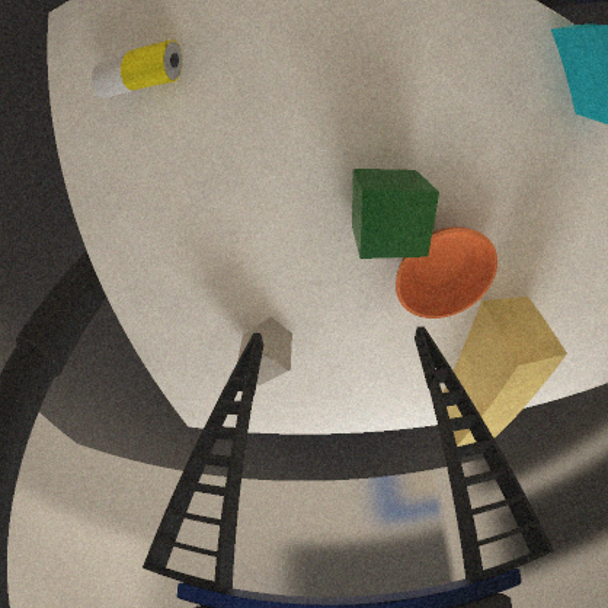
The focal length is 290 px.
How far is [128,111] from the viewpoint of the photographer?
0.13 meters

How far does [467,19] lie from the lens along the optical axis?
0.289ft

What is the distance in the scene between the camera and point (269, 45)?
114 mm

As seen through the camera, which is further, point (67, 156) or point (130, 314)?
point (130, 314)

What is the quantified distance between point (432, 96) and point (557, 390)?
1.847 ft

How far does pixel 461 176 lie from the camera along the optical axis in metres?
0.16

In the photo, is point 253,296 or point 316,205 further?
point 253,296

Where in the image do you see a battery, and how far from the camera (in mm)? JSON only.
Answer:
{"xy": [137, 69], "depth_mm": 99}

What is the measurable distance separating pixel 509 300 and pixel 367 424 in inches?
10.58

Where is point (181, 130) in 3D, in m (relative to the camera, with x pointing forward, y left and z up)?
(0.146, 0.079, 0.106)

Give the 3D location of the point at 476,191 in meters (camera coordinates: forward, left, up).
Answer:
(0.165, -0.119, 0.079)

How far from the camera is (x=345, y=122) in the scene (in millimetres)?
144

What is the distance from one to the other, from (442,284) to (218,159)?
0.629 feet

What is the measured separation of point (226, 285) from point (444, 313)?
0.18 m

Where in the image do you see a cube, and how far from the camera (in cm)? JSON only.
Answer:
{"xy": [393, 213], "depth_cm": 14.0}

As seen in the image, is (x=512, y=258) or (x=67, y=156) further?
(x=512, y=258)

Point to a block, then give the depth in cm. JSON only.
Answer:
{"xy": [272, 349], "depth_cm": 22.7}

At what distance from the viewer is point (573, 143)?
0.407 feet

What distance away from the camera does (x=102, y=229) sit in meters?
0.19

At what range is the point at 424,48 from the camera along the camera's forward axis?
10.8 centimetres

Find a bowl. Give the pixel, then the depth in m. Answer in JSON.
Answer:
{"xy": [447, 274], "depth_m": 0.209}
